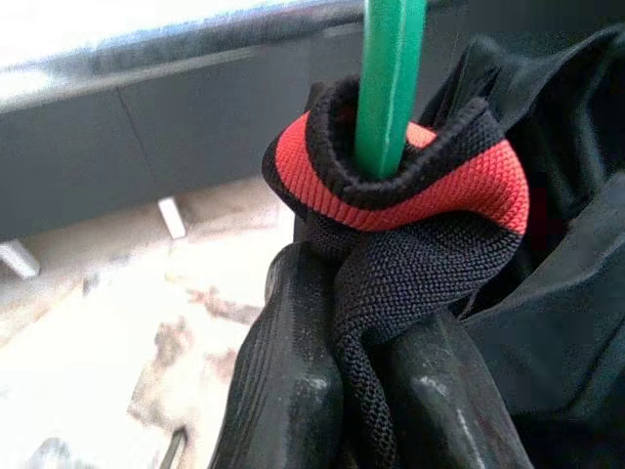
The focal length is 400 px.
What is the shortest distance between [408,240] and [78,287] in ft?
3.64

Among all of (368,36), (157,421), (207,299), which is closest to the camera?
(368,36)

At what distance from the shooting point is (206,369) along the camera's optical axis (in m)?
0.83

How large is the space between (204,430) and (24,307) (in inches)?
22.23

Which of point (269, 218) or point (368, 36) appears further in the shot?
point (269, 218)

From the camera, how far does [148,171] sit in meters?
0.82

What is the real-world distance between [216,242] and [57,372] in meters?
0.45

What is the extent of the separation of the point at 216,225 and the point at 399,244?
108.0 cm

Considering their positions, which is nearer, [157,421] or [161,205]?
[157,421]

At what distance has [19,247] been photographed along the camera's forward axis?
0.95 meters

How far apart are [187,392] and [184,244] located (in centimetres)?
39.5

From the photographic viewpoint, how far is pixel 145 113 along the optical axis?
2.396 ft

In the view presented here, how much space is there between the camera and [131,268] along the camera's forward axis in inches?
39.51

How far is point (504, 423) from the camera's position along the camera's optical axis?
5.5cm

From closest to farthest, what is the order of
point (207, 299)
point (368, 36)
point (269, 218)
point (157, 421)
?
1. point (368, 36)
2. point (157, 421)
3. point (207, 299)
4. point (269, 218)

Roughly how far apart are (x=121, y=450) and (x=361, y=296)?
34.34 inches

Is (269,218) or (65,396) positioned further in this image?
(269,218)

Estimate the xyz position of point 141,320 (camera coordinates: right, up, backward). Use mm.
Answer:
(-408, -204, -909)

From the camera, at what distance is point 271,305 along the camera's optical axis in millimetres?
68

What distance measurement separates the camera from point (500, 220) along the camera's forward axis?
61mm

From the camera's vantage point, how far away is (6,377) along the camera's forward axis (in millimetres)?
839

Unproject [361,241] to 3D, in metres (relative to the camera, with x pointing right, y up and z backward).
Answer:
(0.007, -0.001, -0.065)

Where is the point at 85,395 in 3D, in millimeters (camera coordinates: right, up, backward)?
(-479, -335, -808)
